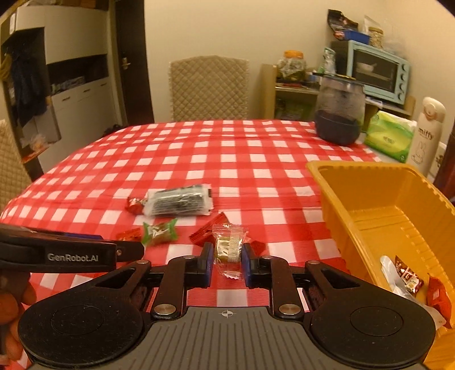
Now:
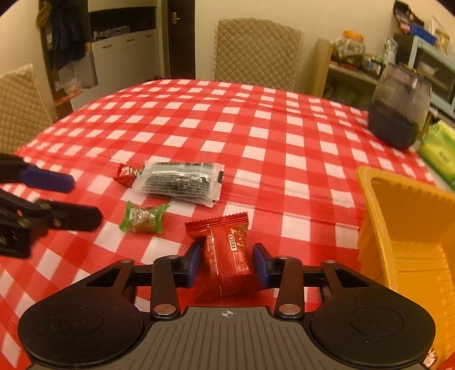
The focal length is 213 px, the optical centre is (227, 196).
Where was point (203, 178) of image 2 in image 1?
[198, 195]
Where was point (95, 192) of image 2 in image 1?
[108, 223]
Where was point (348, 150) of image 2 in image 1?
[302, 156]
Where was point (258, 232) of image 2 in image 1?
[247, 225]
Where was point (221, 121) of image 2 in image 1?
[196, 154]
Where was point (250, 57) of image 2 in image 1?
[204, 94]
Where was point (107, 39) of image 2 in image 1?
[65, 92]
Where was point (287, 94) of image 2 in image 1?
[243, 122]
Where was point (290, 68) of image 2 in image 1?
[241, 97]
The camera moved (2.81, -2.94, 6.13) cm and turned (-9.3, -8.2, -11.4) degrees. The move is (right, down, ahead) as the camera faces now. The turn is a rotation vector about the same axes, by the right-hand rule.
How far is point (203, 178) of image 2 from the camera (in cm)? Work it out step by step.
Match in image 1: (198, 195)
Lens distortion: small
With the camera's turn undone = (198, 195) rotated by (9.3, 8.2, 11.4) degrees = (233, 158)
Shift in x = 233 - 203 = 30 px
Pixels from centre = 233 - 227 = 6 px
Depth = (focal length · move right - pixels from centre · move ahead) / shift = (213 · 2.81 - 6 · 6.13) / 30 = (598.53 - 36.78) / 30 = 561.75 / 30 = 18.7 cm
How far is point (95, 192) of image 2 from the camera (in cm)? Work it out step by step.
Match in image 1: (108, 223)
Lens distortion: too large to triangulate
Depth ≈ 20.2 cm
